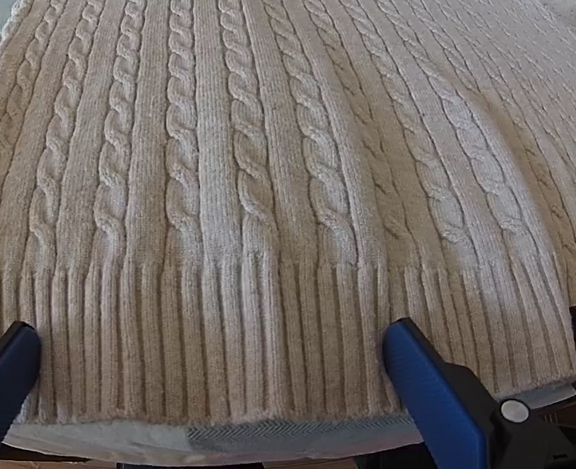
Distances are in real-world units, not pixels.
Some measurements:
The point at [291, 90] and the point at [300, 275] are 8.5 cm apart.
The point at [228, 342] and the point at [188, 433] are 3.1 cm apart.
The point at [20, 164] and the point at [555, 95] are 30.4 cm apart.
